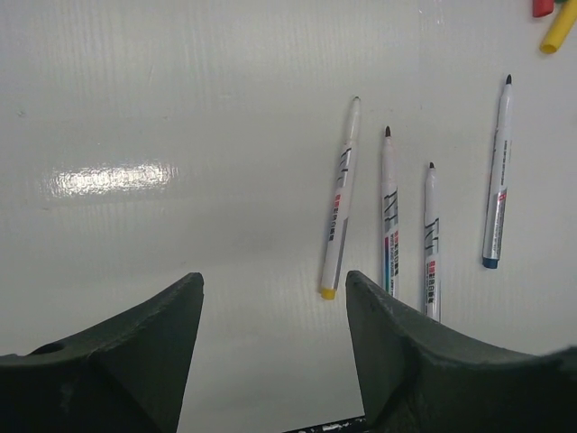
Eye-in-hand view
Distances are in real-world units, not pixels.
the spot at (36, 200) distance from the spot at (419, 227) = 9 inches
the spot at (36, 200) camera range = 8 inches
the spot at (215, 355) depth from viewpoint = 9 inches
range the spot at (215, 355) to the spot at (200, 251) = 3 inches
